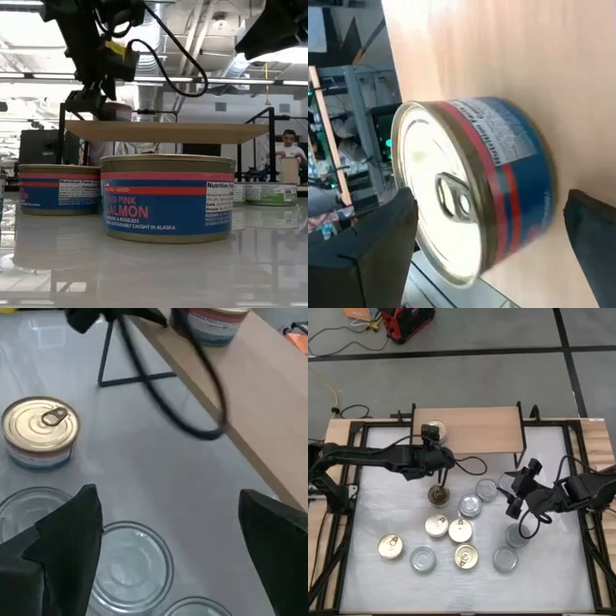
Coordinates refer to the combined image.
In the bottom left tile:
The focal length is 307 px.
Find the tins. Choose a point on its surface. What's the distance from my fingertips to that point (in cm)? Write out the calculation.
Where the fingertips would meet: at (175, 498), depth: about 10.9 cm
Tins: at (40, 430), depth: about 34.5 cm
Forward = object depth - fingertip depth = 34.5 - 10.9 = 23.6 cm
Right of the fingertips: about -13.0 cm
Down from the fingertips: about -3.6 cm
Straight-line distance = sqrt(forward^2 + right^2 + down^2) = sqrt(23.6^2 + (-13.0)^2 + (-3.6)^2) = 27.2 cm
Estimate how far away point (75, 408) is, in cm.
43.9
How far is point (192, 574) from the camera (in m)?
0.323
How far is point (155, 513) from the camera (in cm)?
36.1
